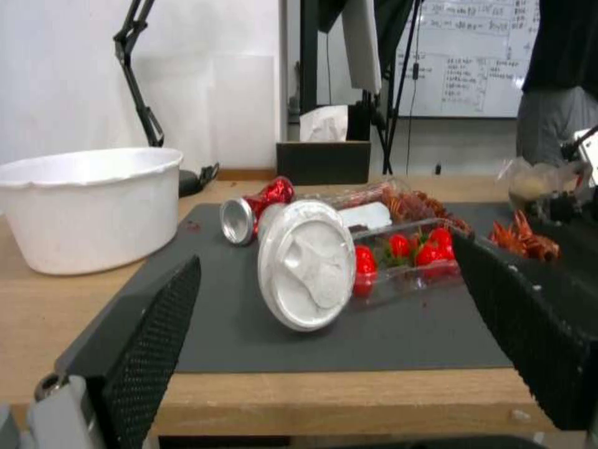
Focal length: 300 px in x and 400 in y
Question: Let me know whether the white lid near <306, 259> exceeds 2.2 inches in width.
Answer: yes

